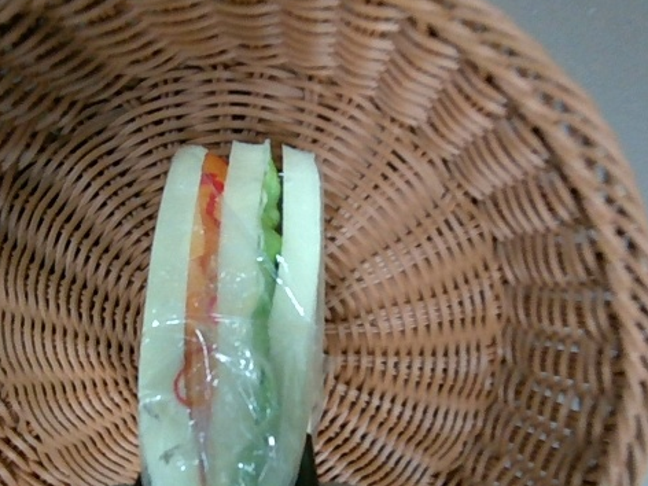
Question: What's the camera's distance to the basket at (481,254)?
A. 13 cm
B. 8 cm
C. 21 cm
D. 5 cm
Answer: C.

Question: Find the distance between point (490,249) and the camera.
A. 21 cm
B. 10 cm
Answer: A.

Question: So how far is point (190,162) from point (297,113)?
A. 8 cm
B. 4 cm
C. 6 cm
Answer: C.

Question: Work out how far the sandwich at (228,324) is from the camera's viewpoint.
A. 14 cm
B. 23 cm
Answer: A.

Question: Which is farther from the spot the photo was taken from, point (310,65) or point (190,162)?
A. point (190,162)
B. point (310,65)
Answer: B.

